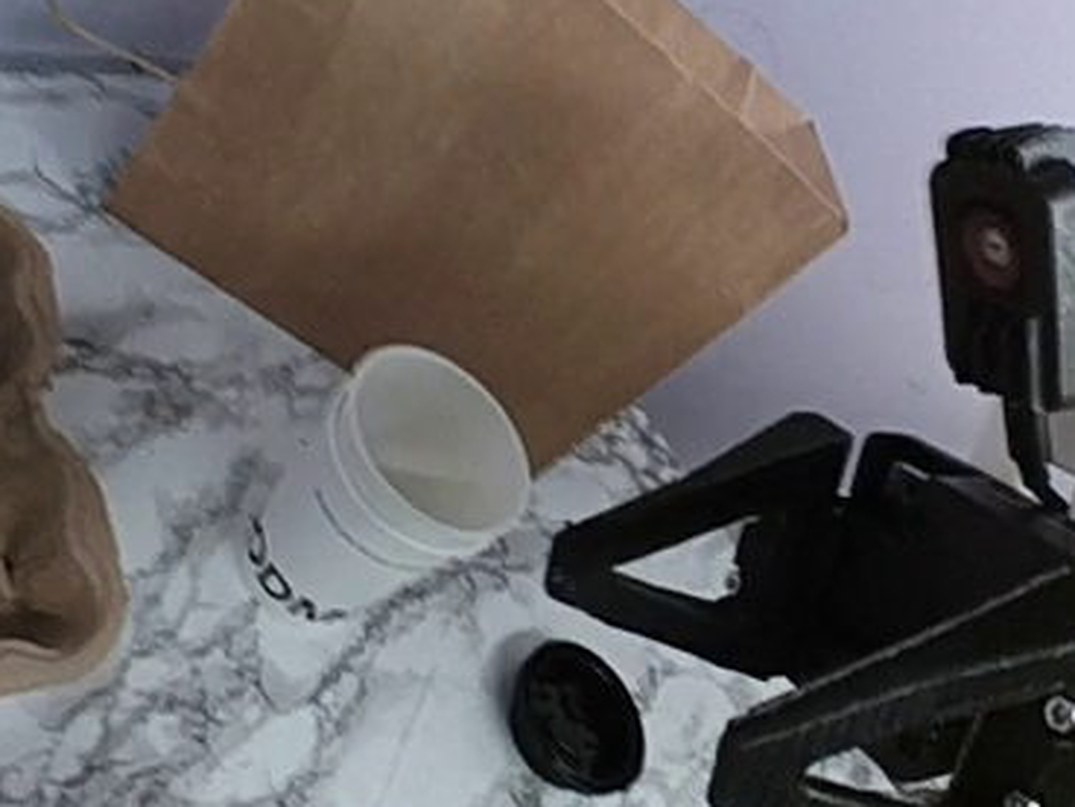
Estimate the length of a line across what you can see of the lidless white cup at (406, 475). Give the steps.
Real size ≈ 13.4 cm
Edge pixels: (283, 610), (484, 390)
Size in pixels = √((484 - 283)² + (610 - 390)²) = 298 px
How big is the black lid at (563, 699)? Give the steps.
Real size ≈ 8.6 cm
Edge pixels: (538, 649), (608, 790)
Size in pixels = √((608 - 538)² + (790 - 649)²) = 157 px
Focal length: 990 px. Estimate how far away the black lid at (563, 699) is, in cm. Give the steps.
Distance = focal length · real size / size in pixels = 990 · 8.6 / 157 = 54.2 cm
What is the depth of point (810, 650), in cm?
24.1
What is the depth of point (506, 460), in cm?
42.1
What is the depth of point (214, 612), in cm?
41.0
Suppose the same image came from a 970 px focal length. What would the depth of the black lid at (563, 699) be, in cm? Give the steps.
Distance = focal length · real size / size in pixels = 970 · 8.6 / 157 = 53.1 cm
